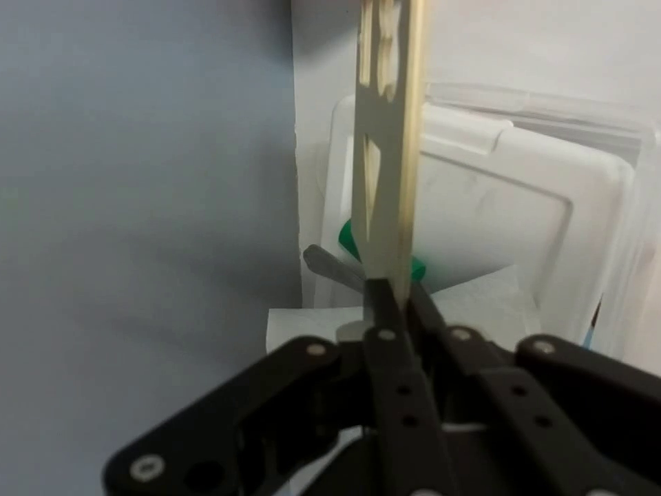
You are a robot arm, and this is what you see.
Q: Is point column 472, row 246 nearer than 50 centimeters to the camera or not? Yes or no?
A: Yes.
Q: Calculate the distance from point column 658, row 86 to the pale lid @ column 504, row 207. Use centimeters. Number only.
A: 12.4
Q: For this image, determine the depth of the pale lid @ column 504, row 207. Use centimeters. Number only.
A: 29.3
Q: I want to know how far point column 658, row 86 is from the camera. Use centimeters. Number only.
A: 31.4
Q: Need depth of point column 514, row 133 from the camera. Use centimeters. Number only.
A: 28.4
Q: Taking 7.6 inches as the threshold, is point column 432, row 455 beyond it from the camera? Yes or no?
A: No.
